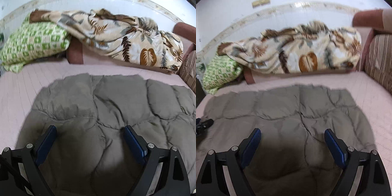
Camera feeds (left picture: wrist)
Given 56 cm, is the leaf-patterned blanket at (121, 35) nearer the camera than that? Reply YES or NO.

YES

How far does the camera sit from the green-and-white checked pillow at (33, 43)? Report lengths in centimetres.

31.2

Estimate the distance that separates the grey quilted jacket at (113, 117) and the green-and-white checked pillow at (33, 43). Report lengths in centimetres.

47.7

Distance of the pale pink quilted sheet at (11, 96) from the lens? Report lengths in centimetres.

25.6

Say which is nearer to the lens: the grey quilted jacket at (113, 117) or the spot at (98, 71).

grey quilted jacket at (113, 117)

